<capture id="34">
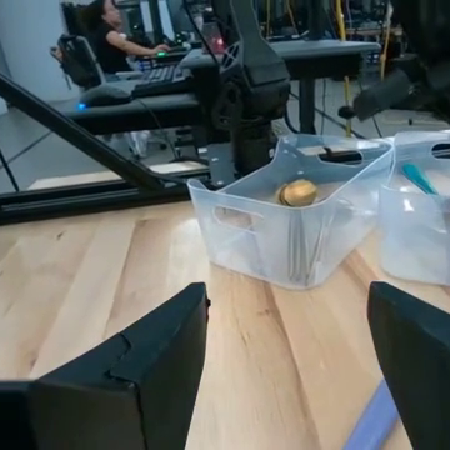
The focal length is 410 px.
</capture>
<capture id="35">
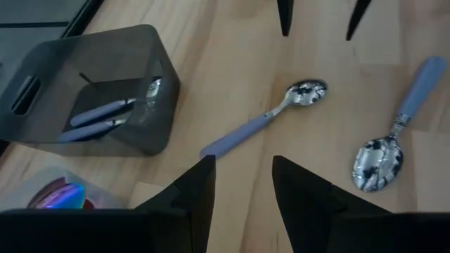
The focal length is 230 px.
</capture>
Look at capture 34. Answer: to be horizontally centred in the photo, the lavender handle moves left.
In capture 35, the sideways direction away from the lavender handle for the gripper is left.
